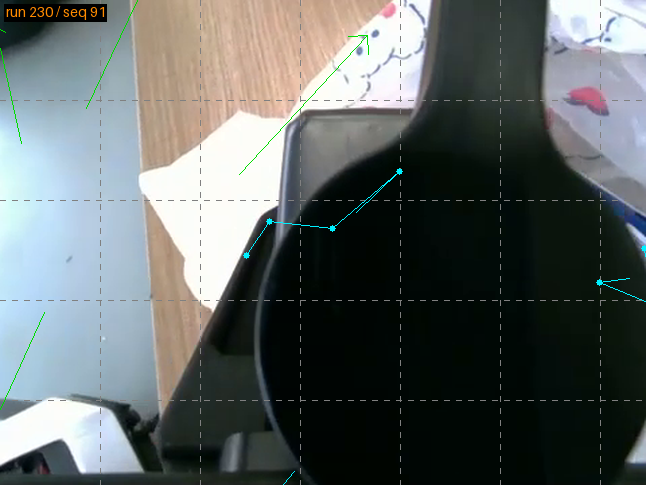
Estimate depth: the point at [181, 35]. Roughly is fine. The distance from the camera to the point at [181, 35] comes out to 38 centimeters.
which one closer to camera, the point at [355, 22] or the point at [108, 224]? Of the two, the point at [355, 22] and the point at [108, 224], the one nearest the camera is the point at [355, 22].
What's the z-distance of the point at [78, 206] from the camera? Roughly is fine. Seen from the camera, the point at [78, 206] lies at a depth of 123 centimeters.
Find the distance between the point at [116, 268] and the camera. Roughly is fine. Seen from the camera, the point at [116, 268] lies at a depth of 115 centimeters.
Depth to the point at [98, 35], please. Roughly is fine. From the look of it, the point at [98, 35] is 147 centimeters from the camera.
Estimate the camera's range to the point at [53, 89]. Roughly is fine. In this image, the depth of the point at [53, 89] is roughly 140 centimeters.
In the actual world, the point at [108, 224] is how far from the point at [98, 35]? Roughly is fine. Between the point at [108, 224] and the point at [98, 35], the distance is 73 centimeters.
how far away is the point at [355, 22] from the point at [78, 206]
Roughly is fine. Straight-line distance, the point at [78, 206] to the point at [355, 22]: 113 centimeters.
